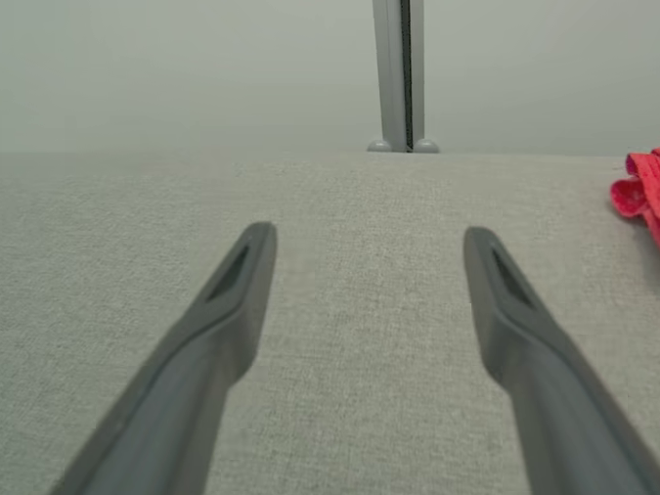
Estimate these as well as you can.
greater camera distance (the point at (x=433, y=330), the point at (x=550, y=71)) = point at (x=550, y=71)
the point at (x=566, y=229) z distance from camera (centimetres) = 29
distance from camera to the point at (x=455, y=293) (centimetres) = 25
the point at (x=603, y=258) observed depth (centimetres) = 26
the point at (x=81, y=337) distance to camera (centimetres) = 26
distance camera to the point at (x=430, y=451) (centimetres) = 19
